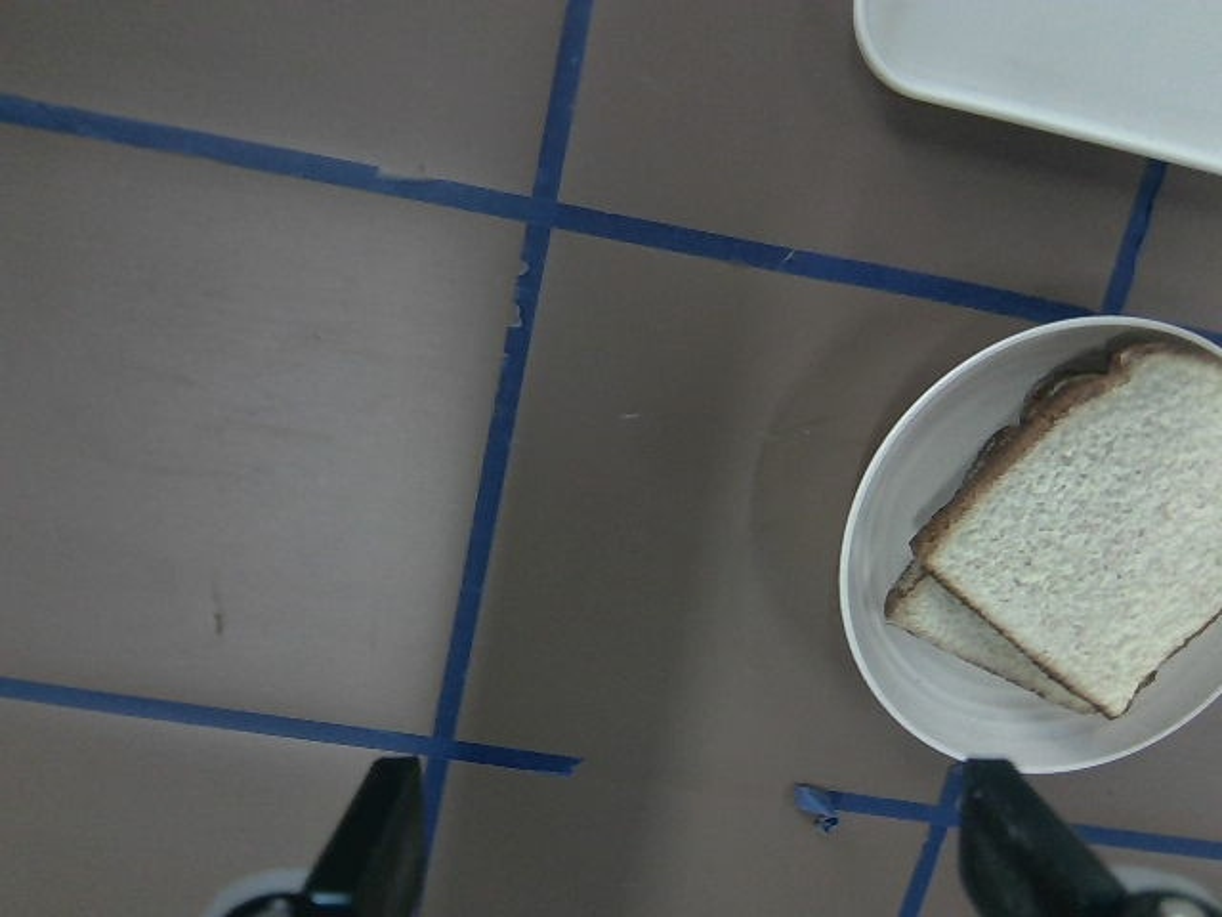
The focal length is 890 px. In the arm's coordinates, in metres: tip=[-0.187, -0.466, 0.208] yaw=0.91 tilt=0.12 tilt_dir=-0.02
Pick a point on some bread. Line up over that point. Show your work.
Bread: at (1079, 539)
Spot straight below the gripper: (610, 491)
Offset right in the picture ≈ 0.185 m
Offset up in the picture ≈ -0.017 m
Picture right, in the arm's axes = (cos(yaw), sin(yaw)) = (cos(0.91), sin(0.91)) = (0.614, 0.790)
Picture up, in the arm's axes = (-sin(yaw), cos(yaw)) = (-0.790, 0.614)
Move = offset right × picture right + offset up × picture up = 0.185 × (0.614, 0.790) + (-0.017) × (-0.790, 0.614) = (0.127, 0.136) m
Goal = tip + move = (-0.187, -0.466) + (0.127, 0.136) = (-0.060, -0.330) m
Distance to move = √(0.127² + 0.136²) = 0.186 m
Lined up to begin with (within 0.02 m)? 0.186 ≥ 0.02, so no
